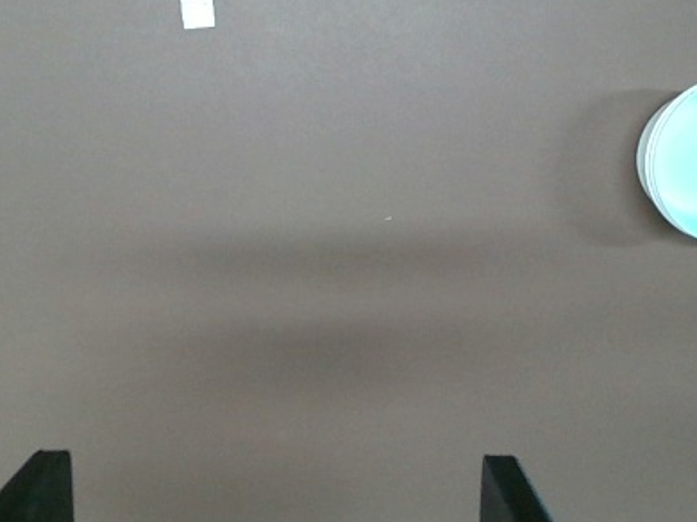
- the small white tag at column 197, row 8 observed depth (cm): 50.8
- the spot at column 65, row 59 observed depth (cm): 51.6
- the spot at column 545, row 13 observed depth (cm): 51.1
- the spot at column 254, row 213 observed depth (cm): 54.6
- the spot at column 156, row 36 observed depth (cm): 51.3
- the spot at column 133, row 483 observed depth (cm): 60.3
